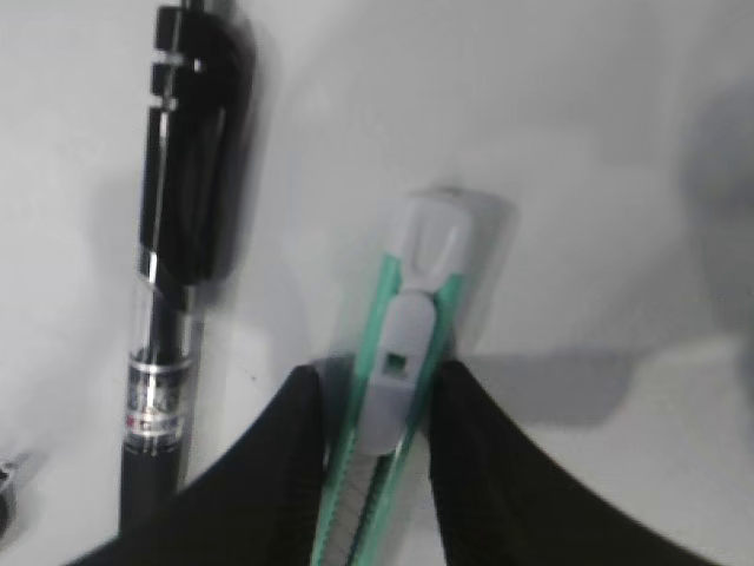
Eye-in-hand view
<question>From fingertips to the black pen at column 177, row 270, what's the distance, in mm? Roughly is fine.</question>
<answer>45 mm</answer>
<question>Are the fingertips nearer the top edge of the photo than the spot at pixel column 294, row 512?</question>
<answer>yes</answer>
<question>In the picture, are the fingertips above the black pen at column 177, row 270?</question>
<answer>no</answer>
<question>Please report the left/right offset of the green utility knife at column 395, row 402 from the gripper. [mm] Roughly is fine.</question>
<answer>right: 4 mm</answer>
